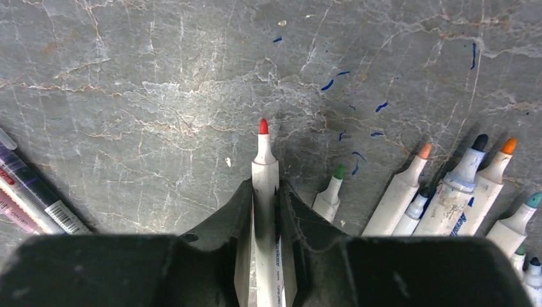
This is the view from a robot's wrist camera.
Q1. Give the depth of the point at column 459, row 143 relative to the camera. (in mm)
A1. Around 132 millimeters.

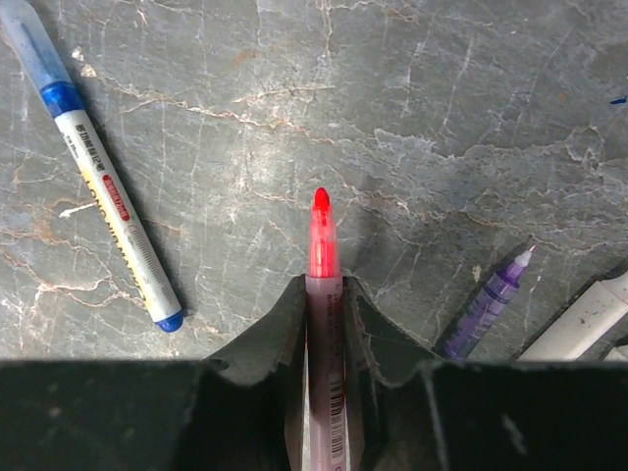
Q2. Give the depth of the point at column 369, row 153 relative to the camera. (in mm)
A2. Around 145 millimeters.

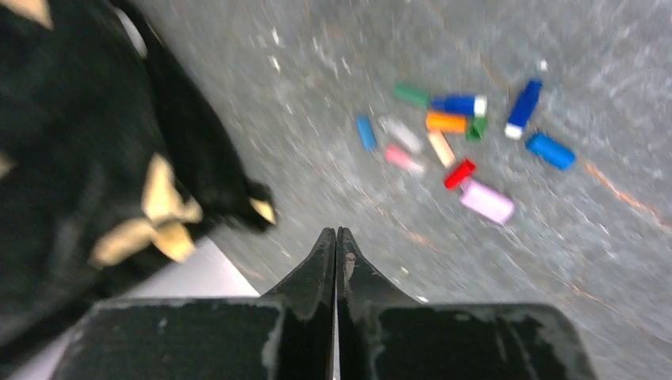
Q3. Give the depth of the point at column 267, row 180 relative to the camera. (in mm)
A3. Around 432 millimeters.

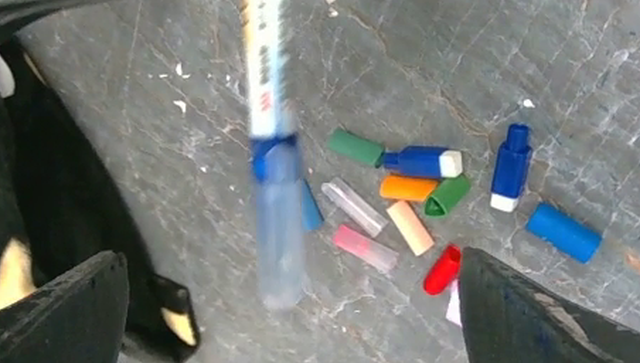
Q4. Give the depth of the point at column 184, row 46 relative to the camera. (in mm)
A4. Around 384 millimeters.

